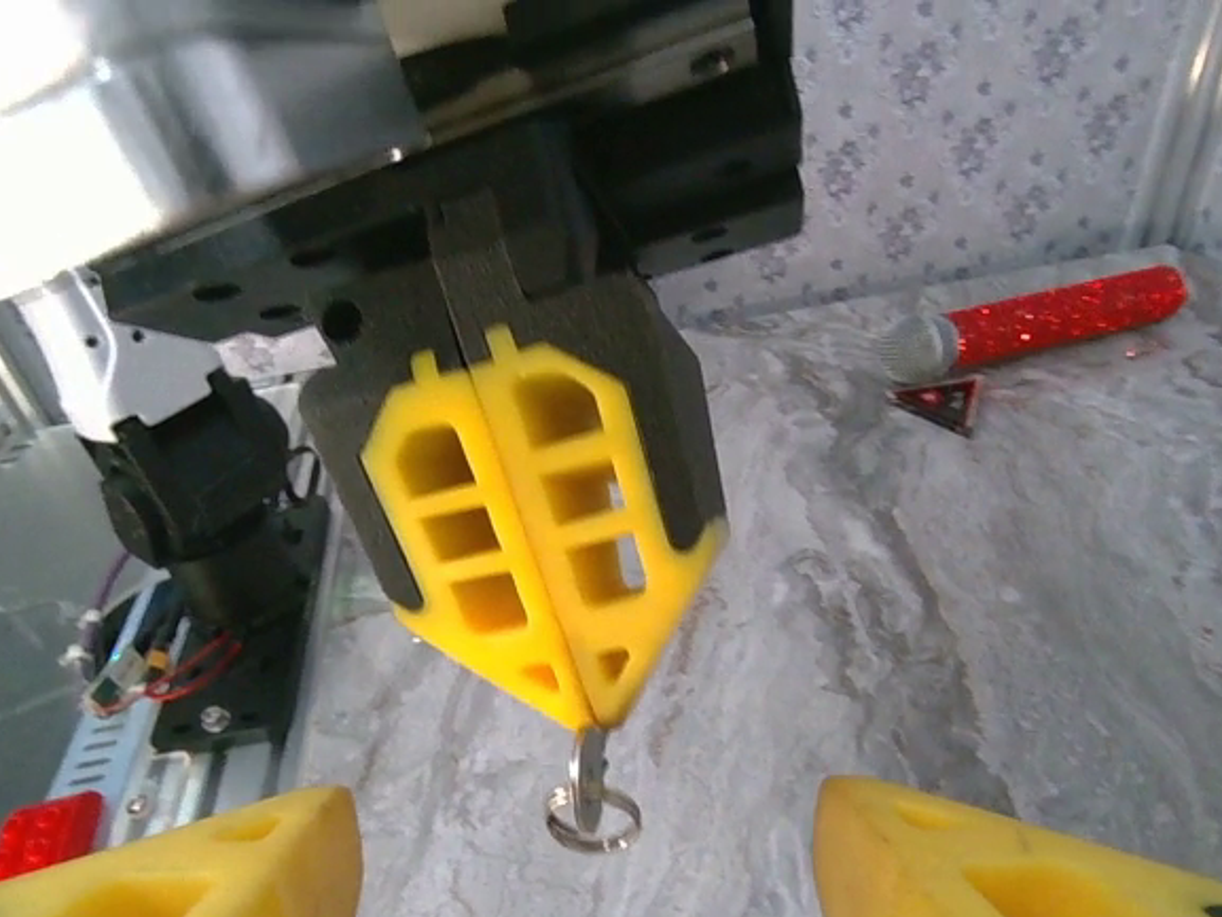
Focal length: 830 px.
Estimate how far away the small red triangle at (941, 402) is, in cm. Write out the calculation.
True size ≈ 5.3 cm
Edge pixels: (893, 393), (974, 408)
Apparent size = √((974 − 893)² + (408 − 393)²) = 82 px
Distance from the camera = focal length × true size / apparent size = 830 × 5.3 / 82 = 53.6 cm
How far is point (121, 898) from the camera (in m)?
0.07
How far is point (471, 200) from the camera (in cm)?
10.5
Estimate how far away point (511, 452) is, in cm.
11.5
